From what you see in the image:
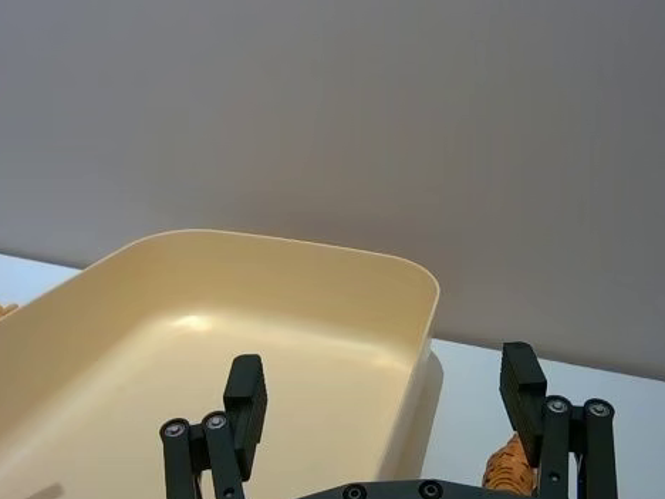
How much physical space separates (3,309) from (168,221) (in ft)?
0.500

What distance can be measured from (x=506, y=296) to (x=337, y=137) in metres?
0.176

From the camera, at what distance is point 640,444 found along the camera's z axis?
349 mm

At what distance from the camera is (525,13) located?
1.088 feet

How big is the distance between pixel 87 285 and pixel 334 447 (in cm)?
20.8

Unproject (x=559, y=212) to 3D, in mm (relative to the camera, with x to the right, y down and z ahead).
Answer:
(157, -26, 378)

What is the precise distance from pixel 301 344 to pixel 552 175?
22.8 centimetres

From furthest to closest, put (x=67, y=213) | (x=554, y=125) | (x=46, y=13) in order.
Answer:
(x=67, y=213), (x=46, y=13), (x=554, y=125)

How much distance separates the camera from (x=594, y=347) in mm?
413

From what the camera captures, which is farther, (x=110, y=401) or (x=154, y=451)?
(x=110, y=401)

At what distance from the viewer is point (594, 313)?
0.401 metres

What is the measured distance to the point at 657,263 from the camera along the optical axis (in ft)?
1.207

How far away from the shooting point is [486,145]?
37.5cm

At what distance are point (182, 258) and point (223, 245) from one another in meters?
0.037

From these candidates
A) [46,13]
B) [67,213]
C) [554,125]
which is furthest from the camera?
[67,213]

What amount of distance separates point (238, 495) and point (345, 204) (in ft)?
1.050

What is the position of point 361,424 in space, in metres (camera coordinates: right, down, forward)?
(0.020, 0.116, 0.371)

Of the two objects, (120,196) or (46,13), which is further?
(120,196)

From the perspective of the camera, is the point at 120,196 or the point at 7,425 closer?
the point at 7,425

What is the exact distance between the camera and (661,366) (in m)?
0.400

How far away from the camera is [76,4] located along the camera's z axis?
443 millimetres

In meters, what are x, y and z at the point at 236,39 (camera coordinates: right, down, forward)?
(-0.069, -0.152, 0.407)

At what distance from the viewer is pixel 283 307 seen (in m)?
0.461
